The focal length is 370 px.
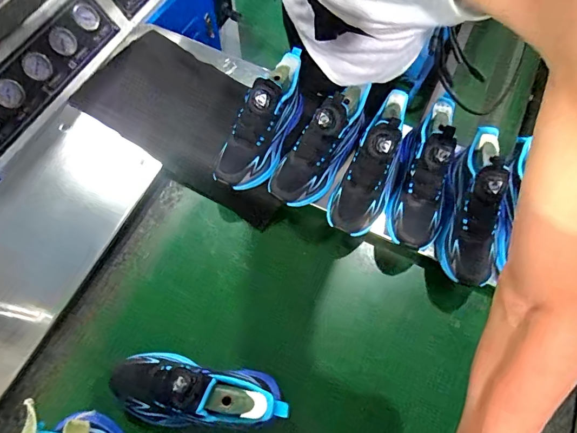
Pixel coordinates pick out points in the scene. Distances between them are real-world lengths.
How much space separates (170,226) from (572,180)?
0.59m

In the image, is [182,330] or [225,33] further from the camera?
[225,33]

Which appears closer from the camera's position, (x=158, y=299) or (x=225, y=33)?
(x=158, y=299)

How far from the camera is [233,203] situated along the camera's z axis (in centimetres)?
69.3

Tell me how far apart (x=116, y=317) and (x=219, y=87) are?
47.0 centimetres

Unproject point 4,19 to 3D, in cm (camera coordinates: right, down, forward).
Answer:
(-45.2, -31.4, 58.6)

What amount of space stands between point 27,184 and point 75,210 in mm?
107

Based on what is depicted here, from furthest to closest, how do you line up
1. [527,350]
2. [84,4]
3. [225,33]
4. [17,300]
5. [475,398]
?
1. [225,33]
2. [84,4]
3. [17,300]
4. [475,398]
5. [527,350]

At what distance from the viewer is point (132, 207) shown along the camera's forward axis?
2.133 ft

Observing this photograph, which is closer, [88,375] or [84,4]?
[88,375]

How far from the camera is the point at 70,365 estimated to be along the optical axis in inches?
22.92

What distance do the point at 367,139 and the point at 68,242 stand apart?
52.0 centimetres

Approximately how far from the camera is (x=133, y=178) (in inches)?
26.13

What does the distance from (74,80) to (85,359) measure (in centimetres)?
59.4

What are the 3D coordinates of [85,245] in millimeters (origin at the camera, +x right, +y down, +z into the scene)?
(-336, 49, 611)

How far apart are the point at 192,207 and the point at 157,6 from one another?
58.5 centimetres

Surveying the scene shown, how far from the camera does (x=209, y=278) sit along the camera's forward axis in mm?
641

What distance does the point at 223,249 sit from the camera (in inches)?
25.71

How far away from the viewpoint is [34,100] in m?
0.77

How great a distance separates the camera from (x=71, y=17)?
2.597 feet

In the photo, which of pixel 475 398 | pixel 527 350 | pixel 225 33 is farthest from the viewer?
pixel 225 33

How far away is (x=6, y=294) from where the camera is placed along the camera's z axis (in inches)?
22.72

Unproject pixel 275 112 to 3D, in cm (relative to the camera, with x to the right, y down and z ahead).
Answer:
(-2.1, -17.1, 60.9)
